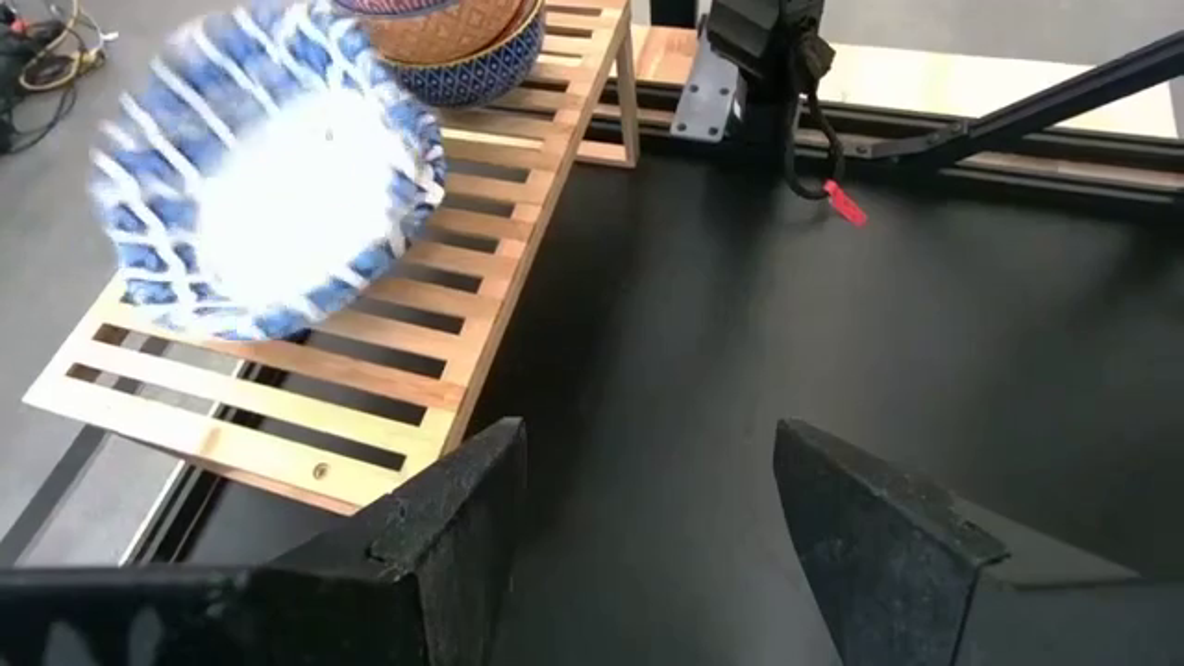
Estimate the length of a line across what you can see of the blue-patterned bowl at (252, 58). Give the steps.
True size ≈ 17.5 cm
Edge pixels: (125, 280), (384, 68)
Apparent size = sqrt((384 - 125)^2 + (280 - 68)^2) = 335 px
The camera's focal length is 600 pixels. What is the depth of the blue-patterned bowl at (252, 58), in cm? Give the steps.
Distance from the camera = focal length * true size / apparent size = 600 * 17.5 / 335 = 31.3 cm
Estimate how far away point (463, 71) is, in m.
0.344
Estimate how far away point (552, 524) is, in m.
0.438
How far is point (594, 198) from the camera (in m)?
0.570
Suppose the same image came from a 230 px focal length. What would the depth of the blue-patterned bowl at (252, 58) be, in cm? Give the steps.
Distance from the camera = focal length * true size / apparent size = 230 * 17.5 / 335 = 12.0 cm
